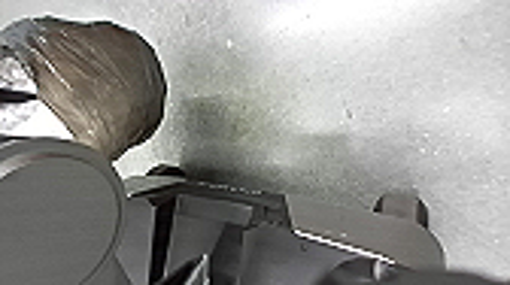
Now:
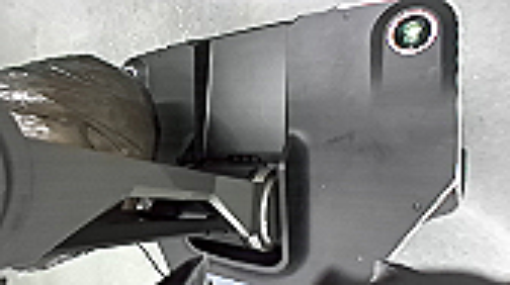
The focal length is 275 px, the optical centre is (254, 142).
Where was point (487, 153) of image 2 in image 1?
out of view
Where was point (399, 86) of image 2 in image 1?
out of view
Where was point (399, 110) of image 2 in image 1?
out of view
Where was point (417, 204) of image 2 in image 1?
out of view
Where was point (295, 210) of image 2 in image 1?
out of view
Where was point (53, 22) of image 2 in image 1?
hidden
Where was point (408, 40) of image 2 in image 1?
out of view
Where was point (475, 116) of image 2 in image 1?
out of view
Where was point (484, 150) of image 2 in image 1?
out of view
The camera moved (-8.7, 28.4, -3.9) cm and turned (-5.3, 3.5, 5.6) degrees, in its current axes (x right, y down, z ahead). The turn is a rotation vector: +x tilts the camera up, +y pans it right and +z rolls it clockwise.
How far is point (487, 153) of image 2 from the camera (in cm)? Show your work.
In image 1: out of view, so can't triangulate
Depth ≈ 55.5 cm
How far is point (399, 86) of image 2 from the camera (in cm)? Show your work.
In image 1: out of view, so can't triangulate
Depth ≈ 36.7 cm
